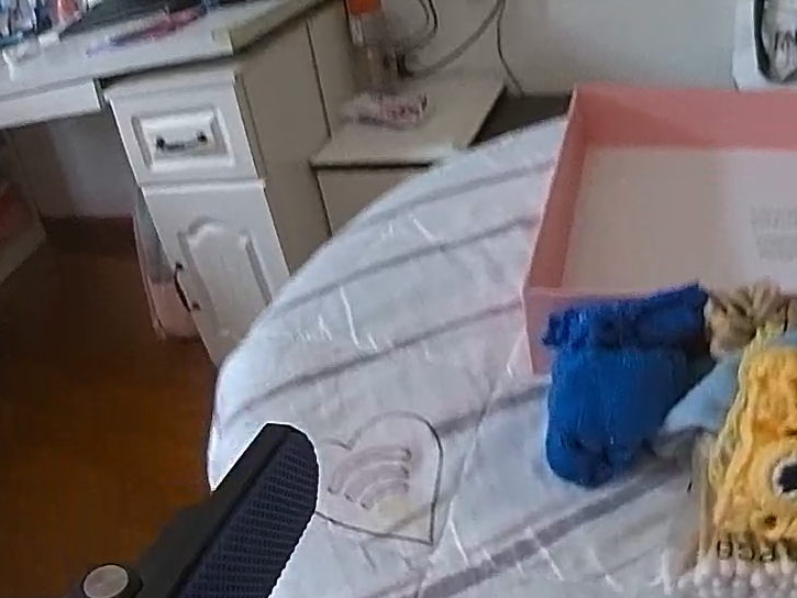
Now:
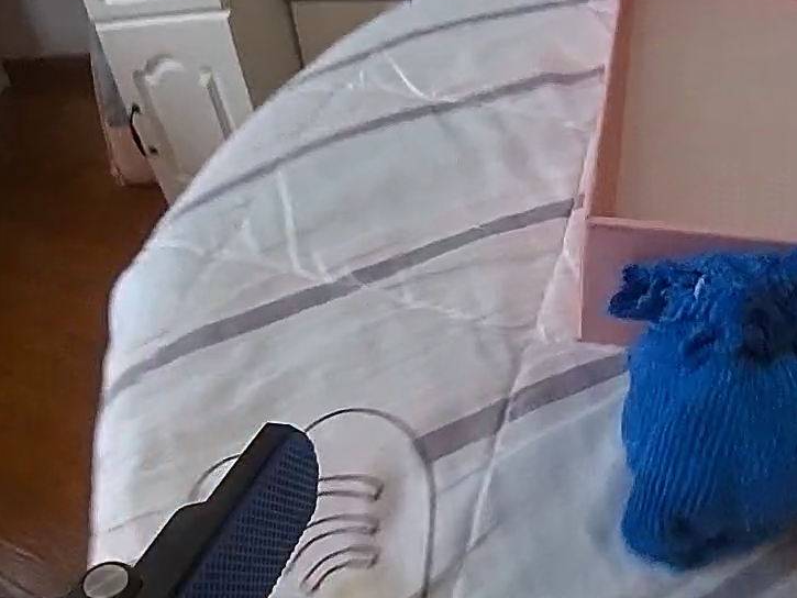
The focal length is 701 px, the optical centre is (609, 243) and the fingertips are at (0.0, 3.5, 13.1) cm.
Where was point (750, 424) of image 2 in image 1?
[611, 388]
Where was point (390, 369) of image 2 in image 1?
[416, 392]
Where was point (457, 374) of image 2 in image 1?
[457, 393]
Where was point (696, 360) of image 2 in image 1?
[576, 351]
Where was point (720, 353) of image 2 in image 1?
[587, 345]
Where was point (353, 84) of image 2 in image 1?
[386, 234]
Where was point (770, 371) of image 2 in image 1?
[617, 354]
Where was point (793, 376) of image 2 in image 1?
[633, 359]
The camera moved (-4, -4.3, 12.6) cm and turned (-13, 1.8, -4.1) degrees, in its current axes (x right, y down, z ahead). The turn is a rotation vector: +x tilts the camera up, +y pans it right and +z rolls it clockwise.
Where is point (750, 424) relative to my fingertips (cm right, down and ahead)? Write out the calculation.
Match in image 1: (611, 388)
Lens distortion: small
With the camera's turn undone = (611, 388) rotated by (13, -1.8, 4.1) degrees = (585, 226)
Parallax in y = 226 - 424 = -198 px
Pixels from centre = 226 - 243 = -17 px
Depth = (focal length × move down - pixels from centre × move ahead) / parallax = (701 × (-4.3) - (-17) × 12.6) / (-198) = (-3014.3 - (-214.2)) / (-198) = -2800.1 / (-198) = 14.1 cm
Right of the camera ≈ 2.9 cm
Down from the camera ≈ 3.8 cm
From the fingertips = (right, down, depth) - fingertips = (2.9, 3.8, 14.1) - (0.0, 3.5, 13.1) = (2.9, 0.3, 1.0) cm
Is that point where the fingertips would close? maybe
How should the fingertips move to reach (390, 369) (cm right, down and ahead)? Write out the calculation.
Match in image 1: (416, 392)
Lens distortion: small
With the camera's turn undone = (416, 392) rotated by (13, -1.8, 4.1) degrees = (392, 217)
Parallax in y = 217 - 369 = -152 px
Pixels from centre = 217 - 243 = -26 px
Depth = (focal length × move down - pixels from centre × move ahead) / parallax = (701 × (-4.3) - (-26) × 12.6) / (-152) = (-3014.3 - (-327.6)) / (-152) = -2686.7 / (-152) = 17.7 cm
Right of the camera ≈ -5.8 cm
Down from the camera ≈ 3.3 cm
From the fingertips = (right, down, depth) - fingertips = (-5.8, 3.3, 17.7) - (0.0, 3.5, 13.1) = (-5.8, -0.2, 4.6) cm
Is that point where the fingertips would close? no
